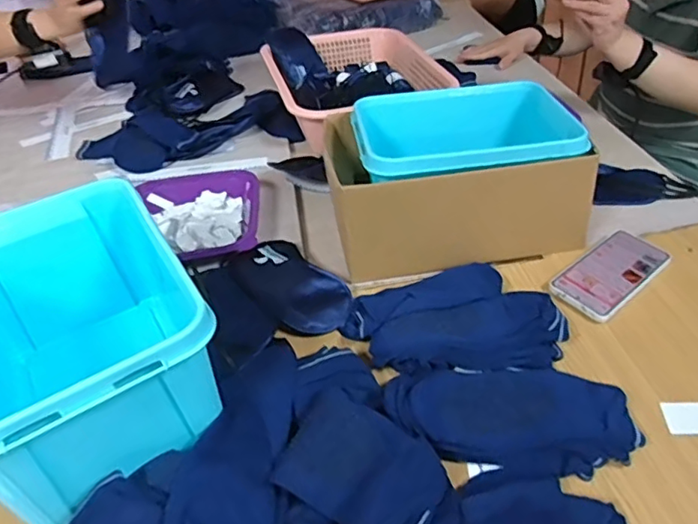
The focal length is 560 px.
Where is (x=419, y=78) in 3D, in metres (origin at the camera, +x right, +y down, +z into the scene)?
(0.140, -0.363, 1.059)

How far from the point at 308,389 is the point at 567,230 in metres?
0.389

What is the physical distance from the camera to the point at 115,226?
0.647 meters

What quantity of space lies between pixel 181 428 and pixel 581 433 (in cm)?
35.0

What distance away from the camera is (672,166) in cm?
122.2

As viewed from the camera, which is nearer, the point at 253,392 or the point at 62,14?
the point at 253,392

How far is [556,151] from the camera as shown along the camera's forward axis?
2.032 ft

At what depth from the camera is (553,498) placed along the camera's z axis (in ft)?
1.538

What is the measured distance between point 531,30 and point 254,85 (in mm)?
669

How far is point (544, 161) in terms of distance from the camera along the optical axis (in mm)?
622

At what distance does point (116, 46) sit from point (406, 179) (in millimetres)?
644

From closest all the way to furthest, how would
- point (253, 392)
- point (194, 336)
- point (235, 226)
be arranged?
point (194, 336) → point (253, 392) → point (235, 226)

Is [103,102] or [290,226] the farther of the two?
[103,102]

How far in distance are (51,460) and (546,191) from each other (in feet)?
1.790

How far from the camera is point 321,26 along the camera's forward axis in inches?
50.98

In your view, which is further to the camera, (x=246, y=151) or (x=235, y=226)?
(x=246, y=151)

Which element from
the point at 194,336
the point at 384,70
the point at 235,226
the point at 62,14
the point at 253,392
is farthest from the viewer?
the point at 384,70

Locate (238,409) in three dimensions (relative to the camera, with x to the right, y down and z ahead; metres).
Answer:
(-0.098, 0.132, 0.551)

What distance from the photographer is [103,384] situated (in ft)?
1.415

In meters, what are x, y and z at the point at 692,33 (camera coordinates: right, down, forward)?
(0.714, -0.474, 1.038)

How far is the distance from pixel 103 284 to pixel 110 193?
0.377 feet

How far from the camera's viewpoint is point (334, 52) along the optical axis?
116.7 centimetres

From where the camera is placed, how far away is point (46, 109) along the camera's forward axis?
1.158m
